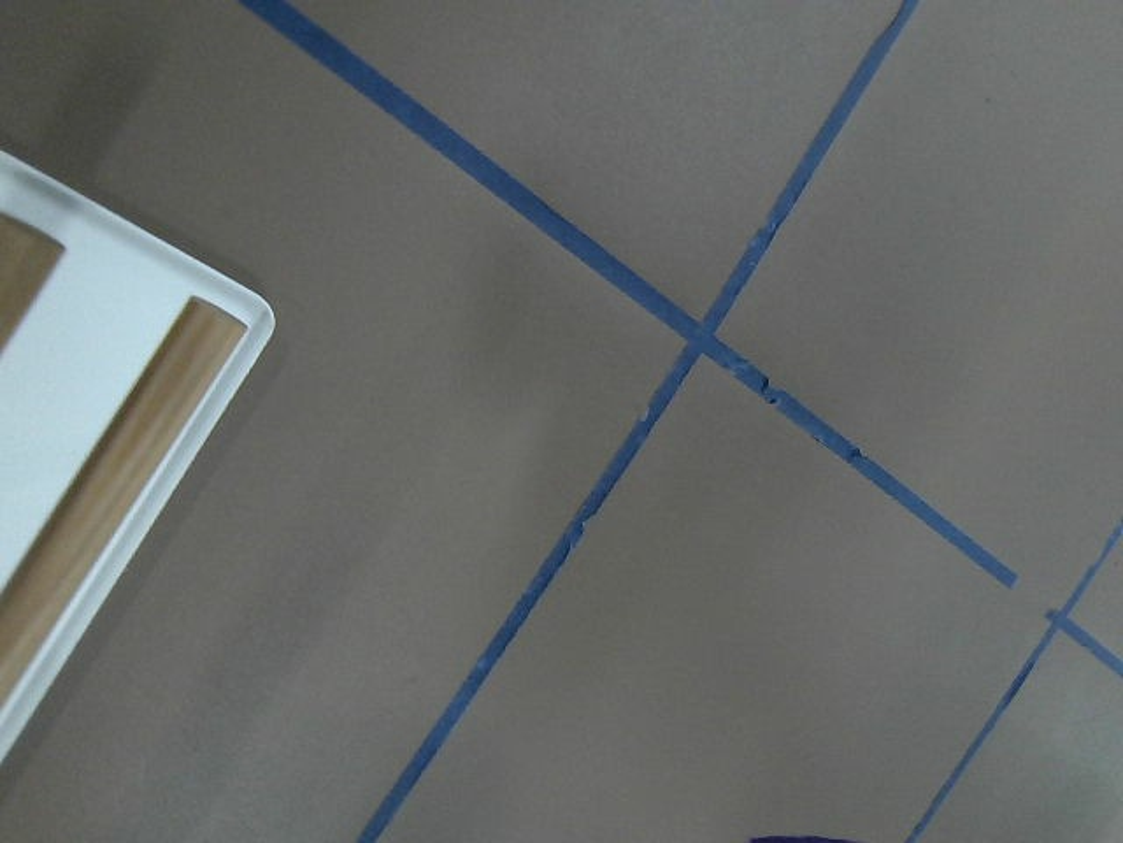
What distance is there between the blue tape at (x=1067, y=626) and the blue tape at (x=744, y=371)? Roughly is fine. That's roughly 15 inches.
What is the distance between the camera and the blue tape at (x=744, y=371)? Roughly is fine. 16 inches from the camera.
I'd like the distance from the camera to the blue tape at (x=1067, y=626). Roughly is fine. Maybe 23 inches.
